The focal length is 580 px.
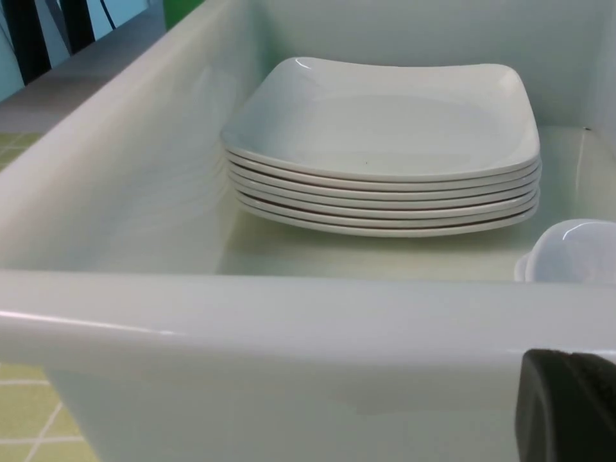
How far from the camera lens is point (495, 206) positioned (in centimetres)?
38.5

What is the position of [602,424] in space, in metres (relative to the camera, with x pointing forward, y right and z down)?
(0.083, 0.044, 0.029)

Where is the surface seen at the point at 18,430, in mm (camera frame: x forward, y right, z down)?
(304, -146, 101)

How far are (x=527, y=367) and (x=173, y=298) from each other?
0.09 m

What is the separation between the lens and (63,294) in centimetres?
16.1

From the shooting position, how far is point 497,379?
0.13 m

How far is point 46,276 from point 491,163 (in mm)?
310

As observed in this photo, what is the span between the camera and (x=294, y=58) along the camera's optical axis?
1.893 ft

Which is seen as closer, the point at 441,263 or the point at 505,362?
the point at 505,362

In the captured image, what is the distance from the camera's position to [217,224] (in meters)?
0.41

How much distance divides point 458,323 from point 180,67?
0.28 meters

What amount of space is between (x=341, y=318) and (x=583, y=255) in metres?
0.22

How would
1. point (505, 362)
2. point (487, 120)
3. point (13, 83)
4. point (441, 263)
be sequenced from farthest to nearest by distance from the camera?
point (13, 83), point (487, 120), point (441, 263), point (505, 362)

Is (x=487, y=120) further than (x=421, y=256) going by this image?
Yes

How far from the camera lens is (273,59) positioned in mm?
602

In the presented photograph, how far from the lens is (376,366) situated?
0.446ft

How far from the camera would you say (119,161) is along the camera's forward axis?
28.4cm

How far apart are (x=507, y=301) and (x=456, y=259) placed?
0.27 metres

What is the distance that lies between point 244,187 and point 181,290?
0.844 ft

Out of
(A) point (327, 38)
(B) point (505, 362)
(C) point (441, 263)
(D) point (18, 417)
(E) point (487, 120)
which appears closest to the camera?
(B) point (505, 362)

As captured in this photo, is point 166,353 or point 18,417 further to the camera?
point 18,417

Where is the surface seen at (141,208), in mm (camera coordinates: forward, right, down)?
(304, -85, -12)

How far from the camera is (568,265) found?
30.8 centimetres
